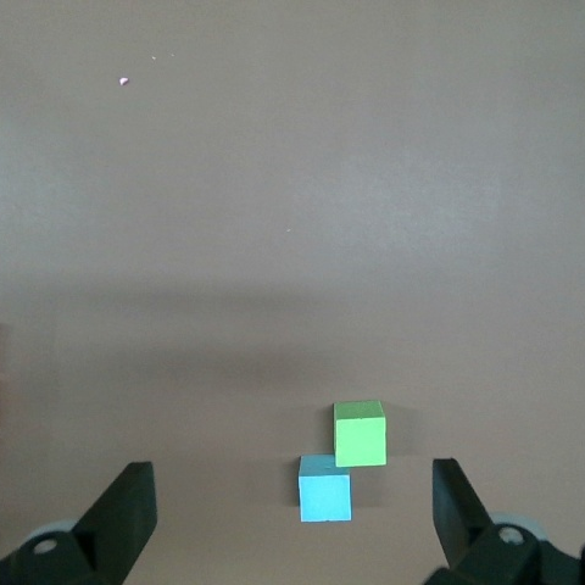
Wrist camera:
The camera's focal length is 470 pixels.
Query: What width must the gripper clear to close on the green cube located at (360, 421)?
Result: approx. 2.4 in
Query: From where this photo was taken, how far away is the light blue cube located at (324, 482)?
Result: approx. 22.2 in
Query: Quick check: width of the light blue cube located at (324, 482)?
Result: approx. 2.4 in
